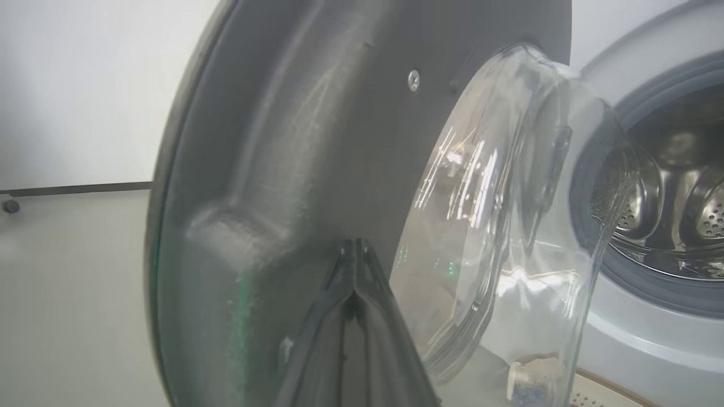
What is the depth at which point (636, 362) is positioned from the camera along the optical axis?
1.299ft

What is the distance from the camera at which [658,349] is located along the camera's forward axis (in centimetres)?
37.6

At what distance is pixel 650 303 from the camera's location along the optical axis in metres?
0.38

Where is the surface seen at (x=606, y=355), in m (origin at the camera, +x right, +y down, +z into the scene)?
(0.390, 0.252, 0.423)

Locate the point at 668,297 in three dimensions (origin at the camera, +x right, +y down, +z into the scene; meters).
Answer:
(0.424, 0.136, 0.360)

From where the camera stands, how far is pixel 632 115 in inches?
12.54

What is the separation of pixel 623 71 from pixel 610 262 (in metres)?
0.26

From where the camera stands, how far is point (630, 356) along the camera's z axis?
39.9 cm

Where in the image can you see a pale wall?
(74,85)

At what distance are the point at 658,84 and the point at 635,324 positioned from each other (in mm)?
344

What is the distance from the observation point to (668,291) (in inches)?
14.11

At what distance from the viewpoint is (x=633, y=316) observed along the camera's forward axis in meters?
0.40

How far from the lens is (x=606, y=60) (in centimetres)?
30.3
